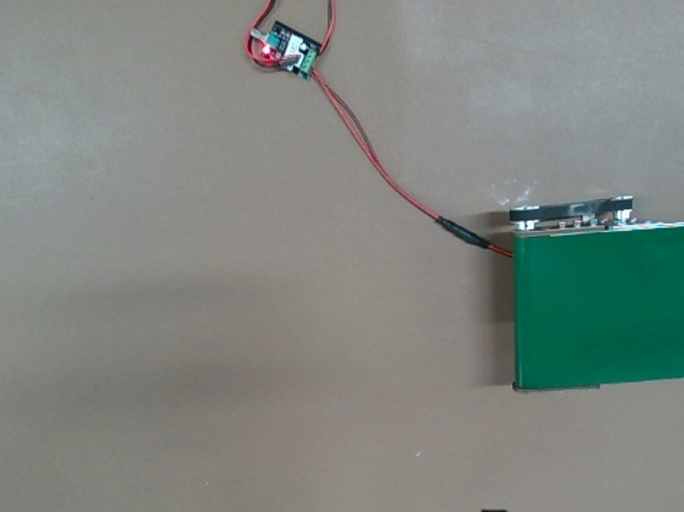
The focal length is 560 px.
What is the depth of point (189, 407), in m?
0.633
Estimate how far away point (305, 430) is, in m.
0.637
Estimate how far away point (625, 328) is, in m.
0.523
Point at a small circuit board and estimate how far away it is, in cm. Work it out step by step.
Pixel: (296, 51)
Edge pixels: (264, 37), (313, 61)
Size in pixels = sqrt((313 - 264)^2 + (61 - 37)^2) = 55 px
Actual size ≈ 5.2 cm
Depth = focal length * actual size / size in pixels = 560 * 5.2 / 55 = 52.9 cm
